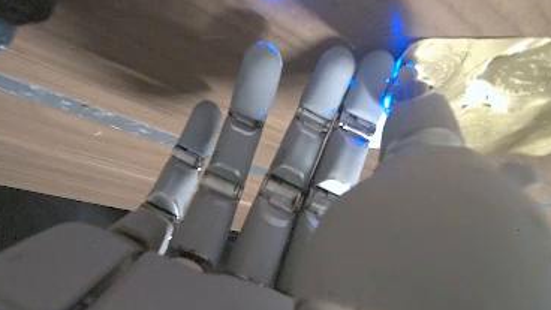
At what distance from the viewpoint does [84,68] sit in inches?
6.25

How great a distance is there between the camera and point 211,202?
0.367 ft

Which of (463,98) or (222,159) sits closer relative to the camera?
(222,159)

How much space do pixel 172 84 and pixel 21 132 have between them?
0.467ft

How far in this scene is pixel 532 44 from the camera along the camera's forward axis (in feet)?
0.398

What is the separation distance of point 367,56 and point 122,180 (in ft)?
0.867

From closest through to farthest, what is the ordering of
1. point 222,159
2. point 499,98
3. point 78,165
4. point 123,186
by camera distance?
point 222,159
point 499,98
point 78,165
point 123,186

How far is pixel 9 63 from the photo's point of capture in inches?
6.26

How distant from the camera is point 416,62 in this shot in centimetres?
13.0

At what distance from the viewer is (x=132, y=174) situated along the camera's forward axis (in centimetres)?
29.4

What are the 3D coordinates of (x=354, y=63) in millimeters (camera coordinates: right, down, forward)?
(29, -30, 127)

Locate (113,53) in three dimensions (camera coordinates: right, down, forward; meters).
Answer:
(-0.069, -0.039, 0.147)

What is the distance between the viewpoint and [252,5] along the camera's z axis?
11.9cm

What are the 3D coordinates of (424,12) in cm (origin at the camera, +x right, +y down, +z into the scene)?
(4.9, -4.2, 11.5)

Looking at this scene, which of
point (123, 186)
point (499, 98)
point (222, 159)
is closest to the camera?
point (222, 159)

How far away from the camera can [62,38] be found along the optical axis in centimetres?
14.2

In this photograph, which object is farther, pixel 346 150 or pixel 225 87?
pixel 225 87

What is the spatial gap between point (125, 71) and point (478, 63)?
0.148 m

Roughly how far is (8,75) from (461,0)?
0.199 metres

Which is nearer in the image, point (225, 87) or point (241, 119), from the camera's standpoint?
point (241, 119)

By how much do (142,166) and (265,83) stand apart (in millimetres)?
191

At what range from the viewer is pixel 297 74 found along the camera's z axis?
0.150 meters

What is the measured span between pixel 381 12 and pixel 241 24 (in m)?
0.048
